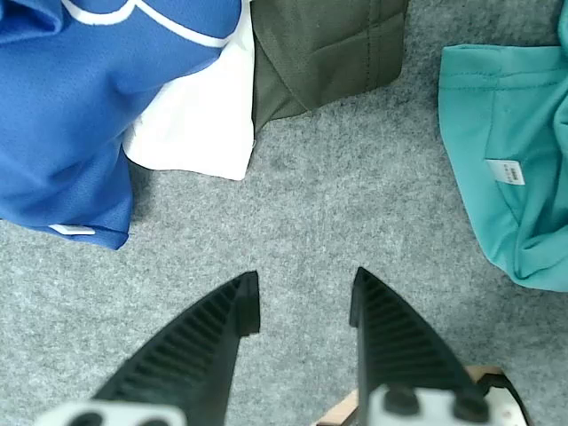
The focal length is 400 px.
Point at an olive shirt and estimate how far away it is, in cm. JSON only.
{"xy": [324, 43], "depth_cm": 17.2}
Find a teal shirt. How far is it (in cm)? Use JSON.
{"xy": [515, 169], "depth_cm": 19.5}
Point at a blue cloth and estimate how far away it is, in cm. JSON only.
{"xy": [98, 98], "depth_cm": 14.3}
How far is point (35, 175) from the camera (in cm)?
15.1
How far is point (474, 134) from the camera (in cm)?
19.3
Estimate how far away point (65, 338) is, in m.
0.234
